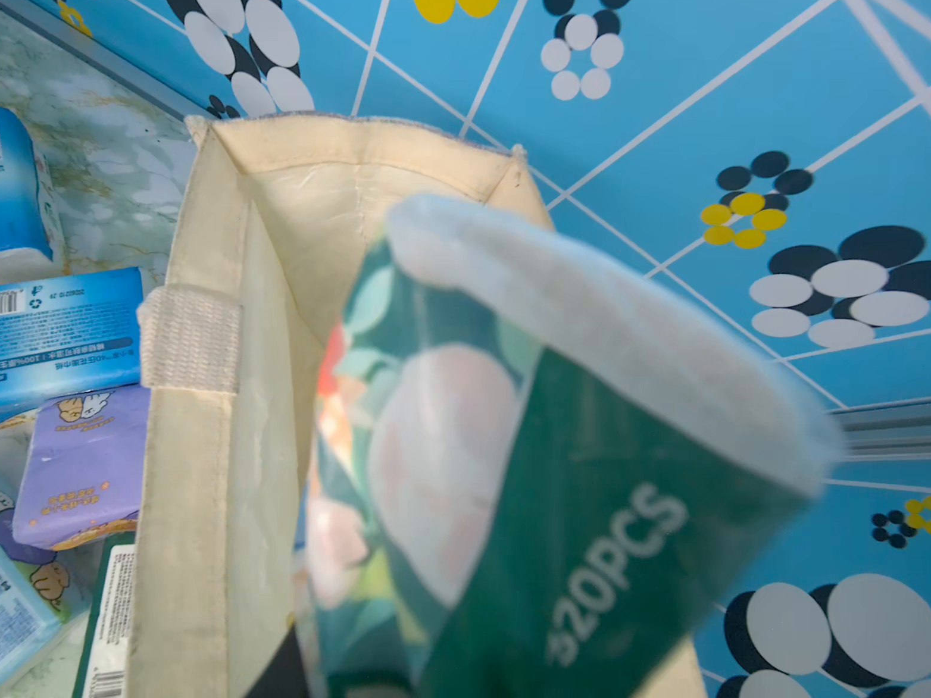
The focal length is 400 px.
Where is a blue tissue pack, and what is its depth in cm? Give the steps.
Position in the image: (33, 342)
Endpoints: (30, 282), (46, 400)
Size in the image = sqrt((46 - 30)**2 + (400 - 282)**2) = 119 px
True size ~ 9.0 cm
Depth = focal length * true size / size in the image = 400 * 9.0 / 119 = 30.3 cm
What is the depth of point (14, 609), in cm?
26.2
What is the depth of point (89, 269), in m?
0.378
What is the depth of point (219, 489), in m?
0.154
